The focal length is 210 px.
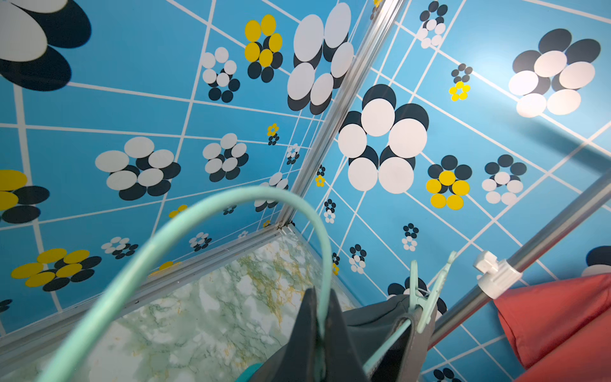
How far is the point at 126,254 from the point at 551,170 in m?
0.831

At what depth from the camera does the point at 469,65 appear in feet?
1.487

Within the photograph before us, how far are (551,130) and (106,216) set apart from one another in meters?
0.794

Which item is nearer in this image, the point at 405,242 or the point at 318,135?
the point at 405,242

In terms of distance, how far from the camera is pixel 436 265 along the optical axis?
540mm

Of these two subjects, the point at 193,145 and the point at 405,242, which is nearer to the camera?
the point at 193,145

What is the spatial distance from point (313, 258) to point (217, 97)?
1.724ft

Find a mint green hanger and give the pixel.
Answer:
(230,197)

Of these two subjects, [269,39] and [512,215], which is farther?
[512,215]

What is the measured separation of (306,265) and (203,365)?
33.9 cm

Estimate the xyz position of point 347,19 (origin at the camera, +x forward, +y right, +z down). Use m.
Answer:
(0.454, 0.066, -0.319)

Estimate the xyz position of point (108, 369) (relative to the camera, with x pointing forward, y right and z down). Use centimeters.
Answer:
(33.7, -32.5, 27.9)

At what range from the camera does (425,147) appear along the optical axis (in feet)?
1.703

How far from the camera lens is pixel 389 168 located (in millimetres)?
573

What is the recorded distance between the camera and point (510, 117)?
0.428 metres

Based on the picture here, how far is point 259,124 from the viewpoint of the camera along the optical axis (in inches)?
18.03

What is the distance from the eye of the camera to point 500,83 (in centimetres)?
42.9

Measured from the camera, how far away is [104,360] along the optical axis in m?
0.341
